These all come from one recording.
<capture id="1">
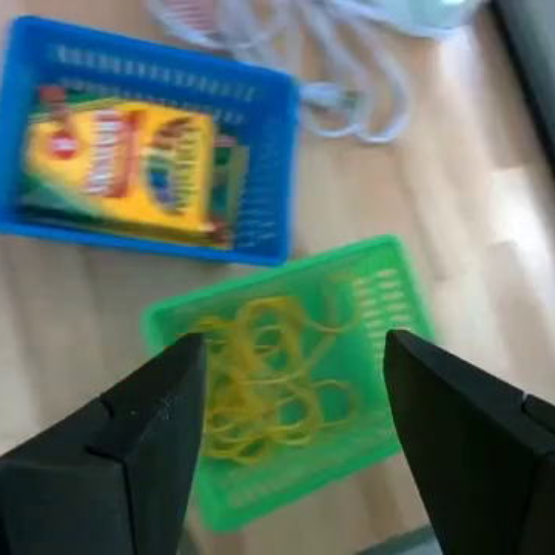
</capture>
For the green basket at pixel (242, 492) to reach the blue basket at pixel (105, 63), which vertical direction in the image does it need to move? up
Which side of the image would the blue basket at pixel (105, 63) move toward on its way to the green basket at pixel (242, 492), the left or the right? right
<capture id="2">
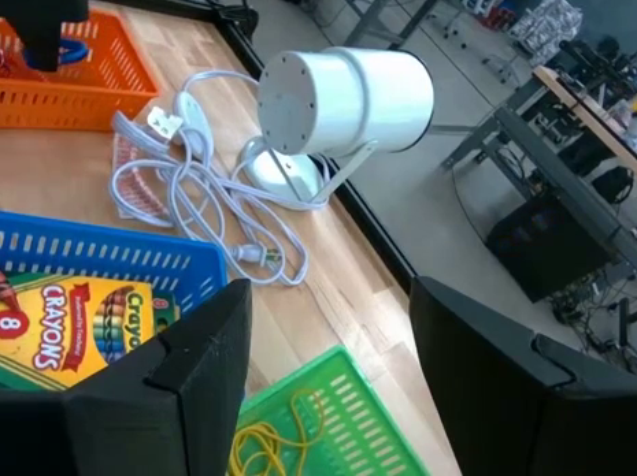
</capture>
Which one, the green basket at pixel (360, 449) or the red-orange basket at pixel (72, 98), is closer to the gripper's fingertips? the green basket
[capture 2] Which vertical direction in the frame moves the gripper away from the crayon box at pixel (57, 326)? up
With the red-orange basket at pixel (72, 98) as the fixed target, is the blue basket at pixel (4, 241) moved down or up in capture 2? up
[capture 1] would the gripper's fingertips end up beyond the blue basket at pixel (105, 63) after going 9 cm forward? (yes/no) no
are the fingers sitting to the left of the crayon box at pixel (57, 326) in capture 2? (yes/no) no
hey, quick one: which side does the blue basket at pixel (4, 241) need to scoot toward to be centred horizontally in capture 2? right
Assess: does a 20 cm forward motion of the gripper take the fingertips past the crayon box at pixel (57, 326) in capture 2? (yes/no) yes
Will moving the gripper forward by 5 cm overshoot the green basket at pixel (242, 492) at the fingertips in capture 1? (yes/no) no
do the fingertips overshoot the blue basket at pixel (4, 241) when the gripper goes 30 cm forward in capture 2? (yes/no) yes
